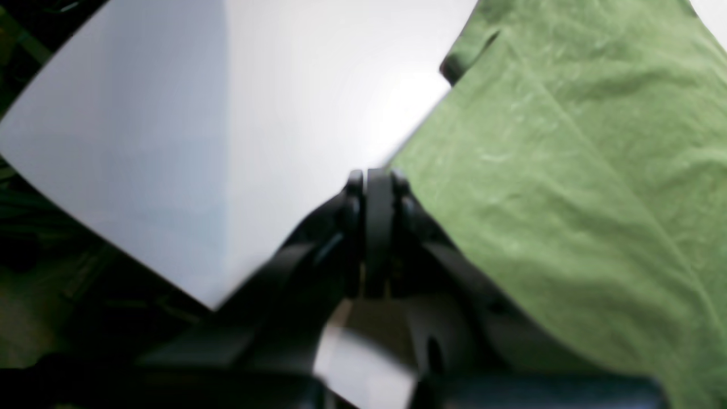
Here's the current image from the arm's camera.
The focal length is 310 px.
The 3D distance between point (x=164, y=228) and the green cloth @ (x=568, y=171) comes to 29.0 cm.
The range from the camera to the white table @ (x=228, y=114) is 20.3 cm.
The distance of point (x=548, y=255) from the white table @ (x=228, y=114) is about 24.2 cm.
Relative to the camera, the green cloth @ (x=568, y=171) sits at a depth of 24.4 cm.
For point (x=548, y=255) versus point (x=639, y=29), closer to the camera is point (x=548, y=255).
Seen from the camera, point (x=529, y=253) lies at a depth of 22.0 cm.
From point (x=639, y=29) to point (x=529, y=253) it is 23.8 cm.
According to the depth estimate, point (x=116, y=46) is 19.7 cm from the camera.
